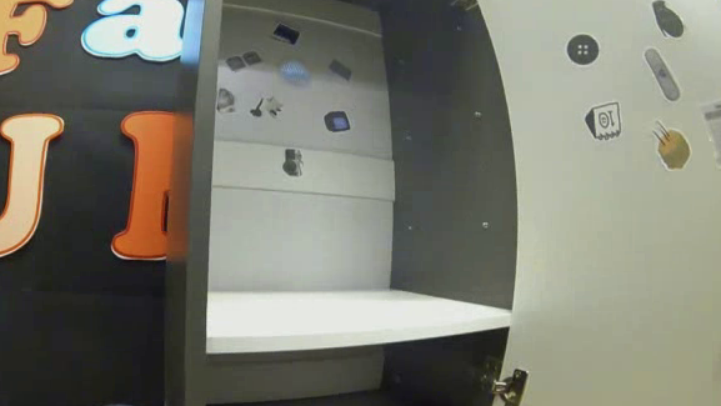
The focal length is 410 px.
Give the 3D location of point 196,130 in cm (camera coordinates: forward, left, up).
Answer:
(26.7, 11.5, 6.2)

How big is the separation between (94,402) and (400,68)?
3.063 ft

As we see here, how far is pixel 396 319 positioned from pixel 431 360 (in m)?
0.213

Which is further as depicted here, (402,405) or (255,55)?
(255,55)

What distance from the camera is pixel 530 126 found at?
45.0cm

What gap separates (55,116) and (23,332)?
485 mm

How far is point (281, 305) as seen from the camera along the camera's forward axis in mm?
439

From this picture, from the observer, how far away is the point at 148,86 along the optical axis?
68.6 centimetres

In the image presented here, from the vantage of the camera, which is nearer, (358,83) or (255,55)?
(255,55)

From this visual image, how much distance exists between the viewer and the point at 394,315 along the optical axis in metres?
0.405

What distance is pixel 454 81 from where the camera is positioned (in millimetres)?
583

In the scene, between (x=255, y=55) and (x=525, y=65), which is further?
(x=255, y=55)

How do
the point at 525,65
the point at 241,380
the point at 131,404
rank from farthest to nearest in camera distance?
the point at 131,404 > the point at 241,380 > the point at 525,65

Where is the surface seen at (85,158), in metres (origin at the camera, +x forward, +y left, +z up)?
(0.598, 0.489, 0.109)

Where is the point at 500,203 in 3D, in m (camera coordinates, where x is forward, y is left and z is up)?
(0.493, -0.182, 0.004)

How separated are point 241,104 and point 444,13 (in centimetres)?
38.2

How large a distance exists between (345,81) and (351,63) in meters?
0.052

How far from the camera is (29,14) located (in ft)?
1.898

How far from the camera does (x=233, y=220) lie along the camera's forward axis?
56.3 centimetres

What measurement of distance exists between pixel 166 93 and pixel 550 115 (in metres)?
0.674

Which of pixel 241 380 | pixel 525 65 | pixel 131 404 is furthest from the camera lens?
pixel 131 404

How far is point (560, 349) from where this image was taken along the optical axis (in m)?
0.370

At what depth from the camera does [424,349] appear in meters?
0.557
